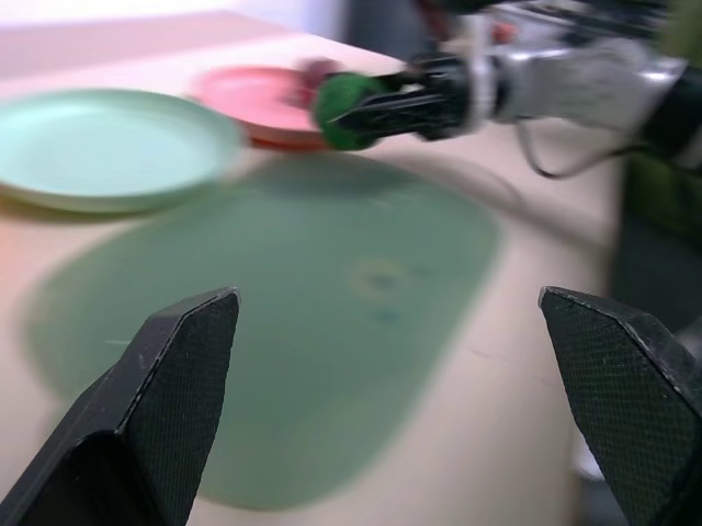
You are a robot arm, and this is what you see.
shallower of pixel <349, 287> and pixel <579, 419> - Pixel <579, 419>.
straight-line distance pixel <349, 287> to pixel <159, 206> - 14.5 cm.
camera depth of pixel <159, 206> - 29.8 cm.
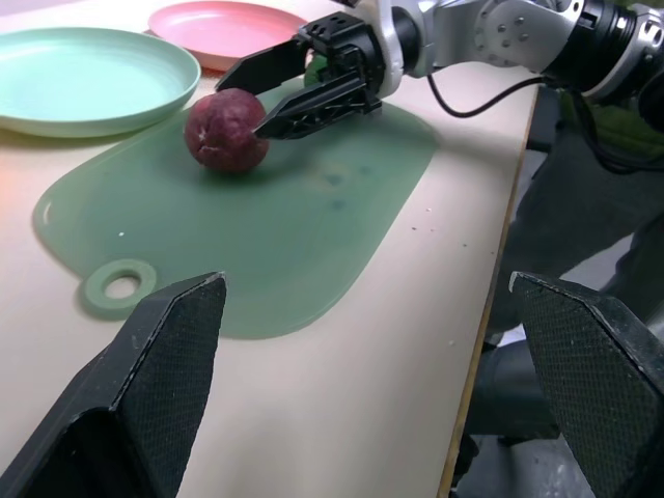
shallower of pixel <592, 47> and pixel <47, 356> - Pixel <47, 356>.
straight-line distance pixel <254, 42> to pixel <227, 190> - 29.7 cm.
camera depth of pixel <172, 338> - 7.2 cm.
